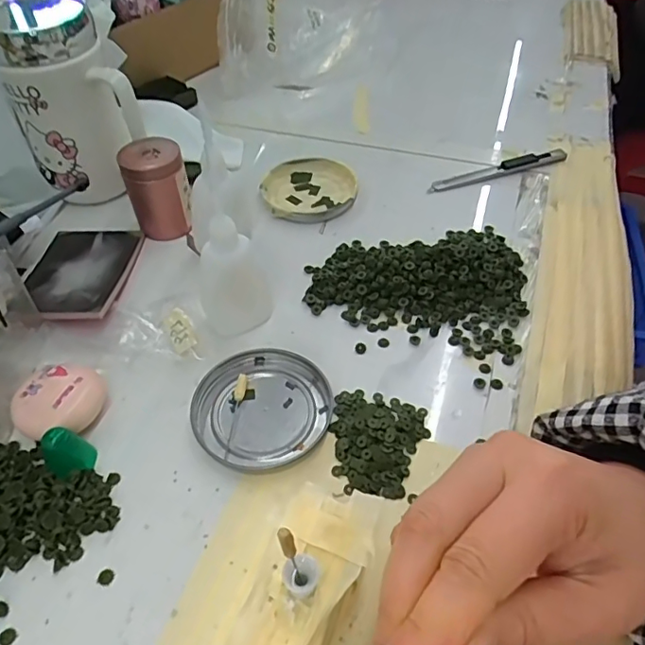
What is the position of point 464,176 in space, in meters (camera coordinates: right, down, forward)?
(0.124, -0.127, 0.471)

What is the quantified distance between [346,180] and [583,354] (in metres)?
0.234

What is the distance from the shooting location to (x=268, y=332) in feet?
1.166

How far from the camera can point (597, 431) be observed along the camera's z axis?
0.232 metres

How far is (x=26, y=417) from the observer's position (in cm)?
29.5

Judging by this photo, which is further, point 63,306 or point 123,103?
point 123,103

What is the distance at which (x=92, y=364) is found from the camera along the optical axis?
0.331 m

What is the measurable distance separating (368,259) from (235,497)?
0.188 m

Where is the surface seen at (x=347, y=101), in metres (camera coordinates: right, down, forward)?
(0.027, -0.237, 0.583)

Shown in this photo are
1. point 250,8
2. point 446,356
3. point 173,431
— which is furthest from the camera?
point 250,8

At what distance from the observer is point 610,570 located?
175 millimetres

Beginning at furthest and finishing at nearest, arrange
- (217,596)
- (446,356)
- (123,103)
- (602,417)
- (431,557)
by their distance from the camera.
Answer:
(123,103), (446,356), (217,596), (602,417), (431,557)

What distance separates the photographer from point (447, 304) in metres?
0.366

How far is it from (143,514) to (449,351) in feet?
0.665

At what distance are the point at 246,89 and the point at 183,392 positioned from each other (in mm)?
394

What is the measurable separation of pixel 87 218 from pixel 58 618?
290 millimetres

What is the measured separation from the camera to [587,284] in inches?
14.77

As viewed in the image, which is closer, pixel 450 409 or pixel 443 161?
pixel 450 409

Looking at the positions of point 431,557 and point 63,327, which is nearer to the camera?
point 431,557

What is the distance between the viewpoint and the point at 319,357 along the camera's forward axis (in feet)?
1.127

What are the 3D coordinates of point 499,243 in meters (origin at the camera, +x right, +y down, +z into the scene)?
(0.131, -0.058, 0.401)

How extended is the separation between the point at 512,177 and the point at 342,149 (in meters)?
0.150

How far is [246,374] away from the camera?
0.336 metres
